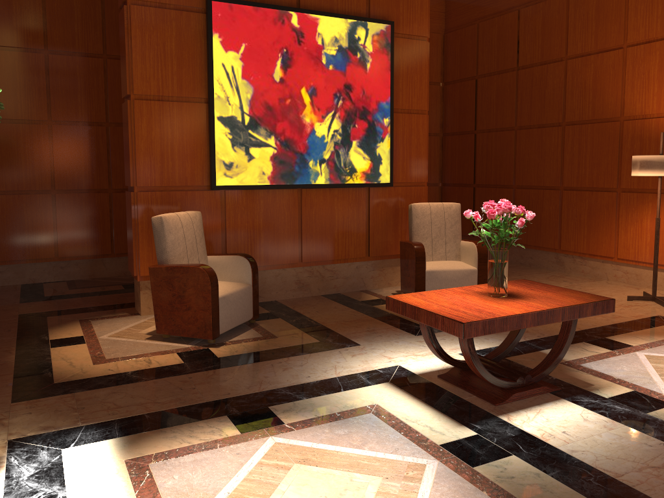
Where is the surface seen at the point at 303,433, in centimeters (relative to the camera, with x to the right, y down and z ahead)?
(-14, 103, 286)

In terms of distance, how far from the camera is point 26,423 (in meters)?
2.99

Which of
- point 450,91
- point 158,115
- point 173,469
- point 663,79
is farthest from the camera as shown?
point 450,91

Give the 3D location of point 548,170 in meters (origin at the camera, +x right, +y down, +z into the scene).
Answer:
(2.79, -0.72, 7.41)

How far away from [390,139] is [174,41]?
7.83ft

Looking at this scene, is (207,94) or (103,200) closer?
(207,94)

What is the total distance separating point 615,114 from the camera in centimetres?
653

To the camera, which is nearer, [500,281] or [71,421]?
[71,421]

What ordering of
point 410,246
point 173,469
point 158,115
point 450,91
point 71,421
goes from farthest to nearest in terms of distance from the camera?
point 450,91 > point 410,246 > point 158,115 > point 71,421 > point 173,469

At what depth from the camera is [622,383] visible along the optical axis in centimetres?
352

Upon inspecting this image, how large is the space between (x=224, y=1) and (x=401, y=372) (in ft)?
11.9

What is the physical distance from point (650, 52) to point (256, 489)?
19.8 feet

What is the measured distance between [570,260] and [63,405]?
607 centimetres

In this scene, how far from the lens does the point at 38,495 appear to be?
7.64ft

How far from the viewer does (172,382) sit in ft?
11.7

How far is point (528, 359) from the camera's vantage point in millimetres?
3968

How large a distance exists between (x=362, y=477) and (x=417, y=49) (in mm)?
4954

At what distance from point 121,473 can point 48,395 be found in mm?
1148

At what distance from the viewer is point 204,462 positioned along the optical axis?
8.49ft

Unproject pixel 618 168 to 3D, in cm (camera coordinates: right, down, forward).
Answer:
(327, -65, 654)

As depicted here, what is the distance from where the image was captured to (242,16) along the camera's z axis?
5301 millimetres

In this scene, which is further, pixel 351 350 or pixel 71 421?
pixel 351 350

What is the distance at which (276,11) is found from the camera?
5452 millimetres
